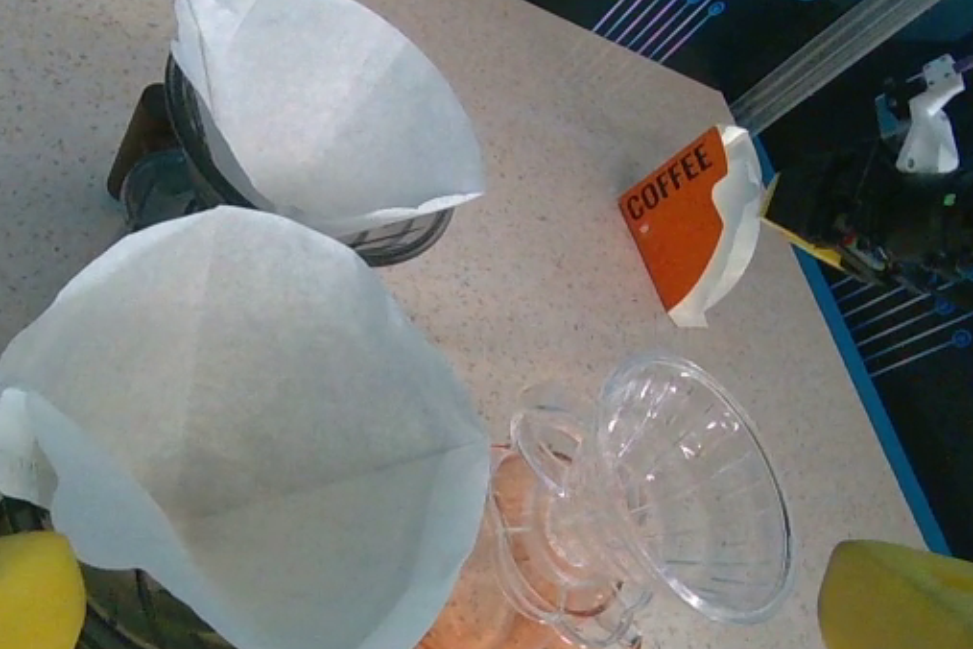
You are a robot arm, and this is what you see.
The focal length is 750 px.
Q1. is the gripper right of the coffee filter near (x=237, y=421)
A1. Yes

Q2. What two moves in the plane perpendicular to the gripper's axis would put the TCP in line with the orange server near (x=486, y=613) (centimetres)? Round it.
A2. Aligning the claw with the orange server near (x=486, y=613) in gripper coordinates takes 2cm to the right and 24cm down.

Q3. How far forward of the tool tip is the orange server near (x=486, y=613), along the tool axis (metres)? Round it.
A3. Roughly 0.20m ahead of the tips.

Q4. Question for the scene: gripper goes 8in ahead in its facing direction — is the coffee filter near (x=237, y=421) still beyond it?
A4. No

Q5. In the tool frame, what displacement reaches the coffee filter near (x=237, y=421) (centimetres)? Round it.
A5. Move the gripper 6cm to the left, 5cm down and 10cm forward.

